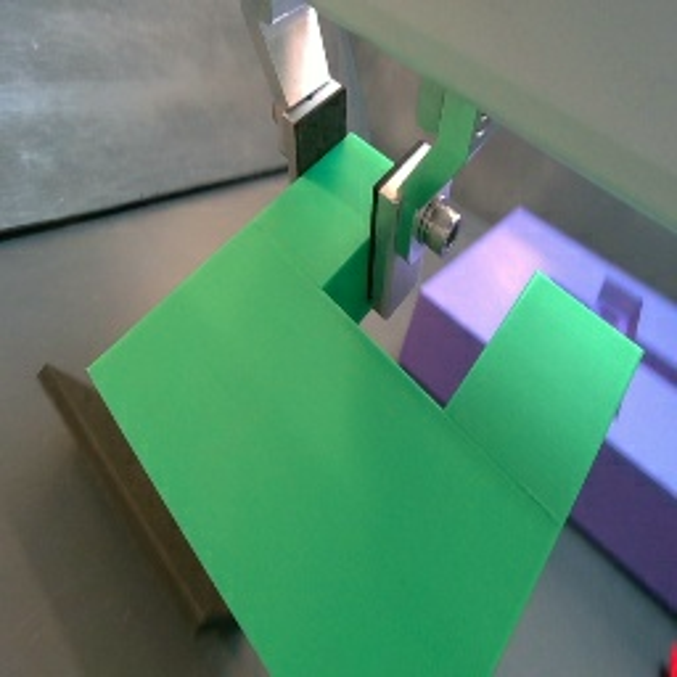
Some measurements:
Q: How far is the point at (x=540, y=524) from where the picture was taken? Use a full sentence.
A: The picture puts the point at (x=540, y=524) at a depth of 8.5 cm.
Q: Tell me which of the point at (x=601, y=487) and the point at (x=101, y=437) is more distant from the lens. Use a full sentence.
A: Comparing the point at (x=101, y=437) and the point at (x=601, y=487), the more distant object is the point at (x=601, y=487).
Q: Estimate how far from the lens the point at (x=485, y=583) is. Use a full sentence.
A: Looking through the camera, the point at (x=485, y=583) is about 8.1 cm away.
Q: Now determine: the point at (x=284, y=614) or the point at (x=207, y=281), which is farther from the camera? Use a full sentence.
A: Of the point at (x=284, y=614) and the point at (x=207, y=281), the one farther from the camera is the point at (x=207, y=281).
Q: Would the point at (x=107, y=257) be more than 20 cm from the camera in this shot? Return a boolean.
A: true
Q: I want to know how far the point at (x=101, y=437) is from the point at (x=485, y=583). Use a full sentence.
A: The distance from the point at (x=101, y=437) to the point at (x=485, y=583) is 16.5 cm.
